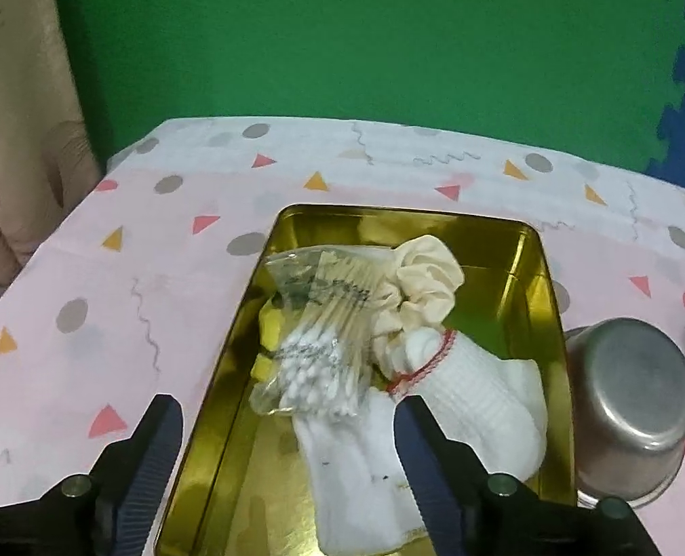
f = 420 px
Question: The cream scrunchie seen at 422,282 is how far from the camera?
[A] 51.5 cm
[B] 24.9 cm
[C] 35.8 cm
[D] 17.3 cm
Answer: [B] 24.9 cm

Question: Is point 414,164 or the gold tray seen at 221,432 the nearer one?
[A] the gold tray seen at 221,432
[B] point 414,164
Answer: [A] the gold tray seen at 221,432

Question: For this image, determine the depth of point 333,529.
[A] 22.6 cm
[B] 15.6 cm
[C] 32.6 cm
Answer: [B] 15.6 cm

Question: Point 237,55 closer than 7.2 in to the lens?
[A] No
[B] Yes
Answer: [A] No

